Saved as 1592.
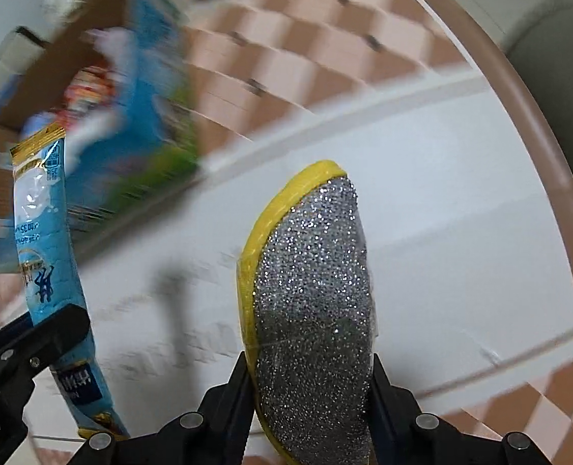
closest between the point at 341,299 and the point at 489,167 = the point at 341,299
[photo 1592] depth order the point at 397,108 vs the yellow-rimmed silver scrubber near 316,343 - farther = the point at 397,108
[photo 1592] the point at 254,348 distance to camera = 9.7 centimetres
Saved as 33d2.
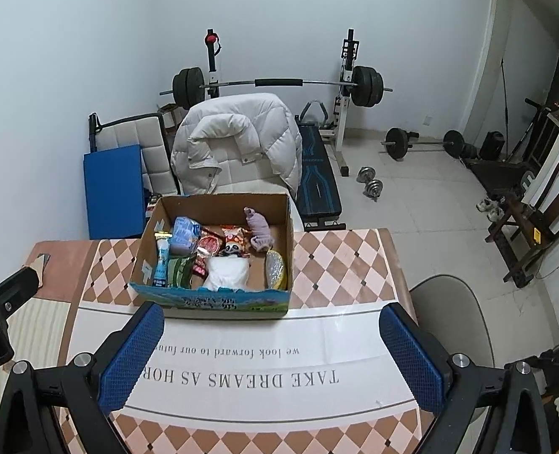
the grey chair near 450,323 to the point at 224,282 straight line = 48.8 centimetres
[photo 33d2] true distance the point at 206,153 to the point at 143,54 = 111.6 centimetres
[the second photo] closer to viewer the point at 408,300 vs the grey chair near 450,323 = the grey chair near 450,323
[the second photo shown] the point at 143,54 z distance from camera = 132.8 centimetres
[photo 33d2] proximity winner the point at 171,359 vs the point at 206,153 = the point at 171,359
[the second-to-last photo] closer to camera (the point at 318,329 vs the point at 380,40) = the point at 318,329
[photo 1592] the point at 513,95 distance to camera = 19.5 centimetres
